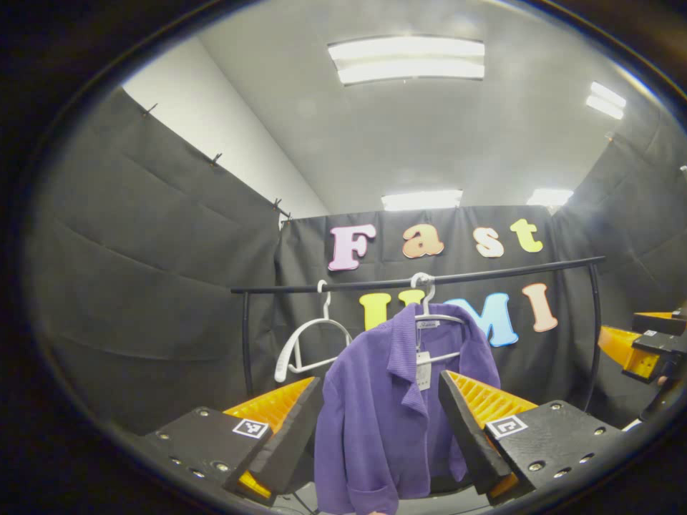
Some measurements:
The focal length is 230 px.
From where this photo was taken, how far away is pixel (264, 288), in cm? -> 61
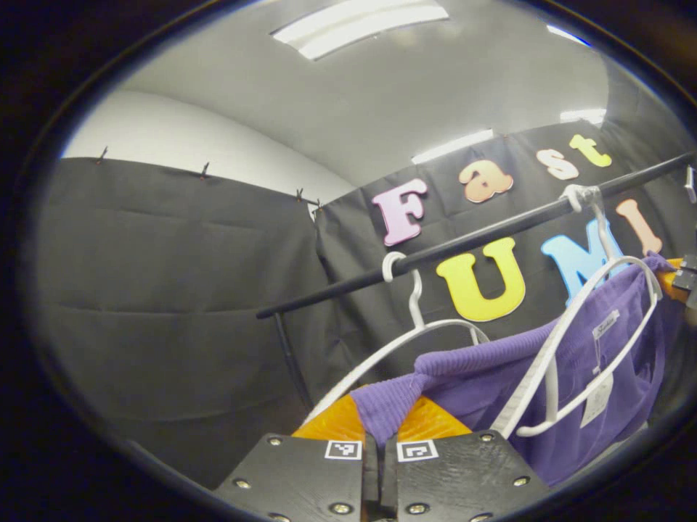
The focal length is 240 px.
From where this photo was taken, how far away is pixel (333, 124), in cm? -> 199
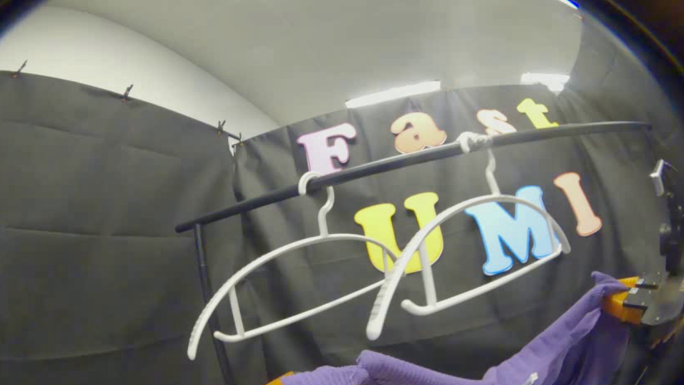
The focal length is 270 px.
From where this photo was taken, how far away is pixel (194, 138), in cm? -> 120
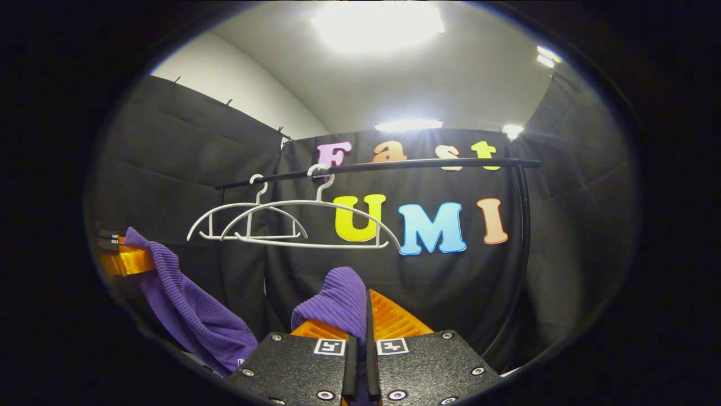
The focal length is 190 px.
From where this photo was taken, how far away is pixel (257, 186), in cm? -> 114
